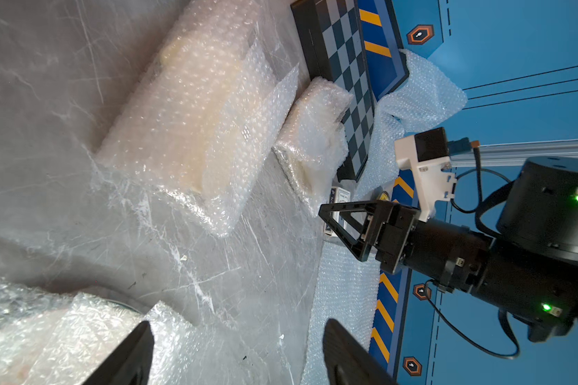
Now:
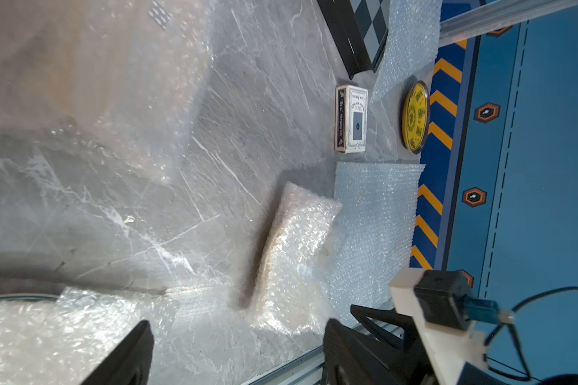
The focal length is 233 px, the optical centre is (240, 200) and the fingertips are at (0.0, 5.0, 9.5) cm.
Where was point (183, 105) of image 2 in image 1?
[244, 187]
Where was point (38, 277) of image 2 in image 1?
[118, 291]
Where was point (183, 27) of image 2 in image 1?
[255, 141]
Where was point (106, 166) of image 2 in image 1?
[181, 215]
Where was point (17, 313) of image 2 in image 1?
[115, 316]
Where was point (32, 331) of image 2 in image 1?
[117, 333]
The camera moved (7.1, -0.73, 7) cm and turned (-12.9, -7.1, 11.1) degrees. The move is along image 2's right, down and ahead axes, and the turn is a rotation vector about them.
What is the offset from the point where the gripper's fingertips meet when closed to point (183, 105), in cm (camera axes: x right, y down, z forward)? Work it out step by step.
Match in image 1: (244, 187)
Lens distortion: small
Corrected for the turn = (244, 187) rotated by (12.9, 7.1, -11.1) degrees = (266, 129)
Parallax in x = 266 - 183 = 83 px
Pixels from centre = 266 - 240 = 26 px
Depth = (focal length * move right - pixels from centre * move ahead) / parallax = (233 * 7.1 - 26 * 7) / 83 = (1654.3 - 182) / 83 = 1472.3 / 83 = 17.7 cm
Right of the camera ~ -4.3 cm
Down from the camera ~ -6.8 cm
From the fingertips = (right, down, depth) - fingertips = (-4.3, -6.8, 17.7) - (0.0, 5.0, 9.5) = (-4.3, -11.8, 8.2) cm
Would closing now pinch that exact spot? no
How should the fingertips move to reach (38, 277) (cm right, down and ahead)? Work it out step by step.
Match in image 1: (118, 291)
Lens distortion: small
Corrected for the turn = (118, 291) rotated by (12.9, 7.1, -11.1) degrees = (172, 248)
Parallax in x = 172 - 38 = 134 px
Pixels from centre = 172 - 240 = -68 px
Depth = (focal length * move right - pixels from centre * move ahead) / parallax = (233 * 7.1 - (-68) * 7) / 134 = (1654.3 - (-476)) / 134 = 2130.3 / 134 = 15.9 cm
Right of the camera ~ -13.8 cm
Down from the camera ~ 4.9 cm
From the fingertips = (right, down, depth) - fingertips = (-13.8, 4.9, 15.9) - (0.0, 5.0, 9.5) = (-13.8, -0.1, 6.4) cm
Would closing now pinch that exact spot? no
